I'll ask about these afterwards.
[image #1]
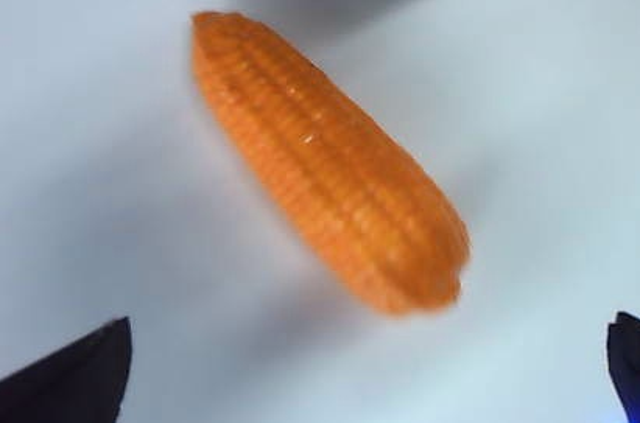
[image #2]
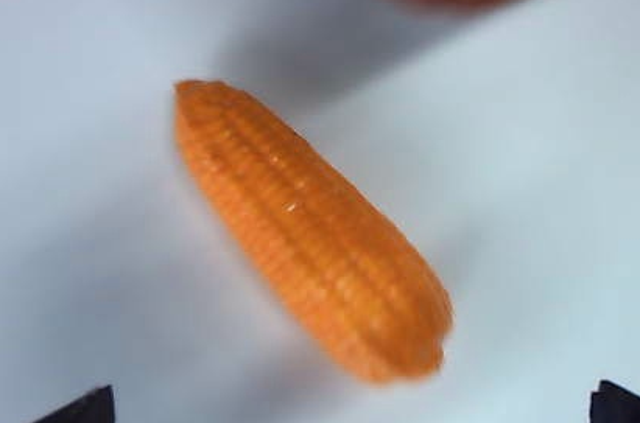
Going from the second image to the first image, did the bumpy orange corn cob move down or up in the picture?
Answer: up
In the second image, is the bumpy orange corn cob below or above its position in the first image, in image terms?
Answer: below
